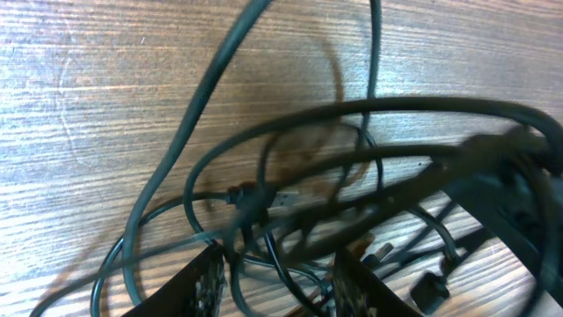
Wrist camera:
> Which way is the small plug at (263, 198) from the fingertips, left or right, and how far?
Should be 9 millimetres to the left.
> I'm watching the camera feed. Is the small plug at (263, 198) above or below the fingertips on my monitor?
In the photo, the small plug at (263, 198) is above the fingertips.
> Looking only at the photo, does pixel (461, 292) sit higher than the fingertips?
No.
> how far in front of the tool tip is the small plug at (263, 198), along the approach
It's 52 millimetres.
